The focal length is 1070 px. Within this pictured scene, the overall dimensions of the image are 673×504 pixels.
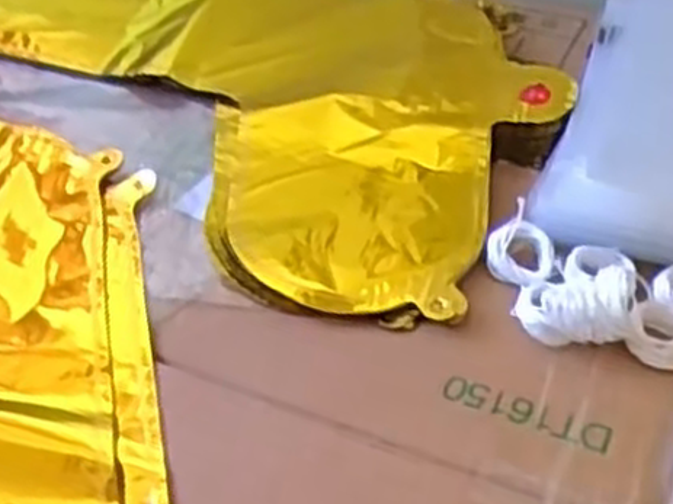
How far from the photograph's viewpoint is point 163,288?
1.530 ft

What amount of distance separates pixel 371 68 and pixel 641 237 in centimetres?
18.1

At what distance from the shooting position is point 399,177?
497mm

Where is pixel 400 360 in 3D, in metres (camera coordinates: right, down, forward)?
(0.025, 0.043, 0.429)

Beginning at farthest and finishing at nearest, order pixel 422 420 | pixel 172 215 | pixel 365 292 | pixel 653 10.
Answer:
pixel 653 10 > pixel 172 215 > pixel 365 292 > pixel 422 420

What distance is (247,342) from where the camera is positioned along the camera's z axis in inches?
17.39

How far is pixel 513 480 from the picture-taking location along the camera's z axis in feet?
1.268

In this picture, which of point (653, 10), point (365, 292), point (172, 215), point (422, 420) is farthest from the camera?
point (653, 10)

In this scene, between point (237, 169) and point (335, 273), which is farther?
point (237, 169)

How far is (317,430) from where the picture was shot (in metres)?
0.405

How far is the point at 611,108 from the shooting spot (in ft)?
1.668

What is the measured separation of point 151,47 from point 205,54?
1.27 inches

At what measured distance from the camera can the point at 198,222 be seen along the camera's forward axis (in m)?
0.494

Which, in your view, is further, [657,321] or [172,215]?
[172,215]

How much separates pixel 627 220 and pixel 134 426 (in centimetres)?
22.2

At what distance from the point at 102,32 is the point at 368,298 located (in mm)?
290

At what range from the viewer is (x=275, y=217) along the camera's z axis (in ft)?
1.596

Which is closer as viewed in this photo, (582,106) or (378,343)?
(378,343)

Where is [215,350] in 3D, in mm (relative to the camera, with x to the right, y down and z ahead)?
(-50, 41, 441)

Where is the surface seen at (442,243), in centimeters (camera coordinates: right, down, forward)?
(4.6, -0.4, 46.6)

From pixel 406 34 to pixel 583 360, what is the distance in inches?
9.47

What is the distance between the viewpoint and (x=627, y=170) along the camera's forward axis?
47.5 centimetres

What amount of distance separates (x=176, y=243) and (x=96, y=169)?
6.8 centimetres
